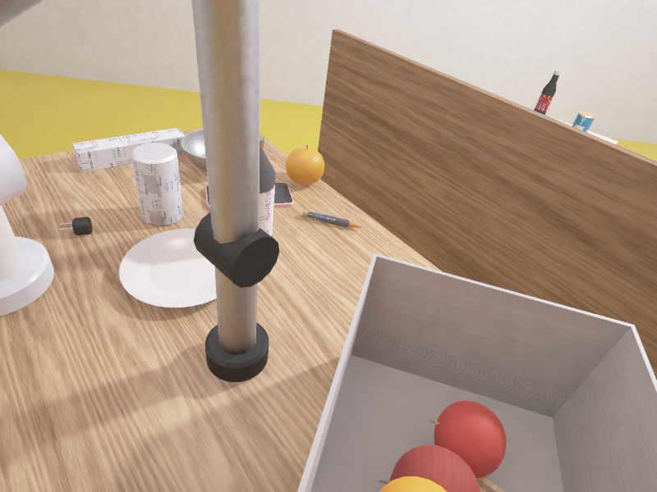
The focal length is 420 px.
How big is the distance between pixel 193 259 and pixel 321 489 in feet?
1.23

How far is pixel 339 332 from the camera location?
575 mm

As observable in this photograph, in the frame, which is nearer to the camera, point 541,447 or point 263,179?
point 541,447

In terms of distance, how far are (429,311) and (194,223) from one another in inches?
17.21

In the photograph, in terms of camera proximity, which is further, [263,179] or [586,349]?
[263,179]

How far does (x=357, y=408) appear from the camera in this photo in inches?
19.18

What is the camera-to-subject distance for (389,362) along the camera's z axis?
53.3cm

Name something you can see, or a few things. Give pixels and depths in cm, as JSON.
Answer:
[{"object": "can", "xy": [158, 183], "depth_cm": 64.9}, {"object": "marker", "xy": [329, 219], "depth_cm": 76.1}, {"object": "plate", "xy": [168, 271], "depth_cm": 61.9}, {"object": "box", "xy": [121, 148], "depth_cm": 81.4}]

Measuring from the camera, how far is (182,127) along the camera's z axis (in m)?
2.61

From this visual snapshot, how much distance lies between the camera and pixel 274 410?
47.6 cm

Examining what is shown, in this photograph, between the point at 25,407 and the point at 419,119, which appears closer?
the point at 25,407

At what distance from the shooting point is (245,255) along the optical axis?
1.250ft

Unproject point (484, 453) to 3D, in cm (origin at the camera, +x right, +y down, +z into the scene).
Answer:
(14.4, 19.1, 39.0)

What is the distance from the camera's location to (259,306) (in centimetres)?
59.4

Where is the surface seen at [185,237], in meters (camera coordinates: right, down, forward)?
(-0.226, -0.014, 0.670)

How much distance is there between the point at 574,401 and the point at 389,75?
0.79 meters

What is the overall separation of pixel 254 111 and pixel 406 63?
742 mm

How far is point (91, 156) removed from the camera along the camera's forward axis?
789 mm
